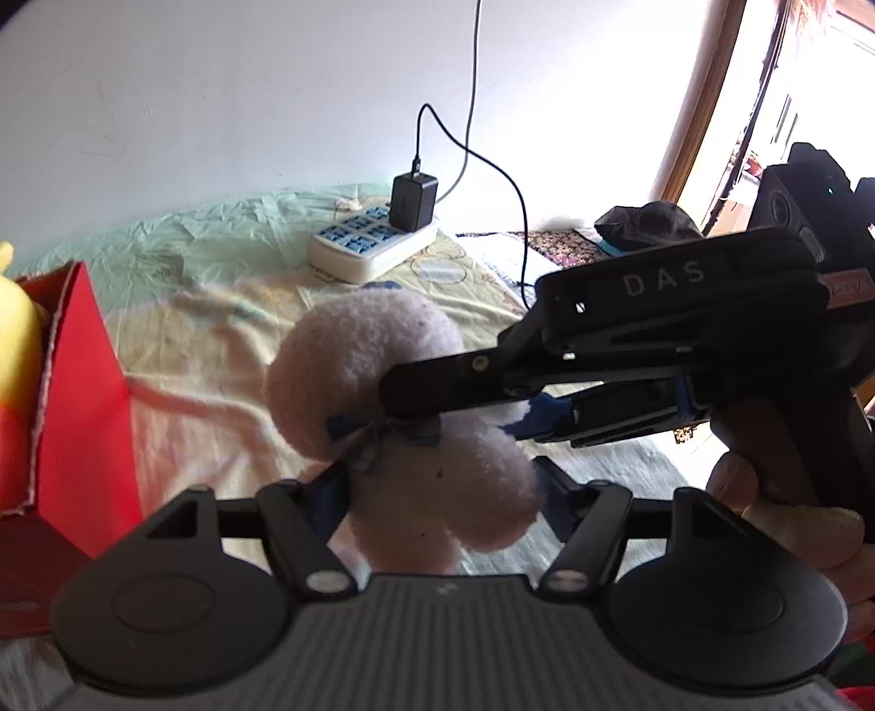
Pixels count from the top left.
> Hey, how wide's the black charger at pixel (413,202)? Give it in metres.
0.053
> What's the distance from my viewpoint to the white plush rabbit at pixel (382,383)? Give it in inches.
4.9
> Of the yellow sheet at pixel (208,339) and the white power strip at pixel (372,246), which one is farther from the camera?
white power strip
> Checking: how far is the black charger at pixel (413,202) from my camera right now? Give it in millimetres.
436
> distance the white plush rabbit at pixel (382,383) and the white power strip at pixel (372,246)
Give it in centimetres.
33.8
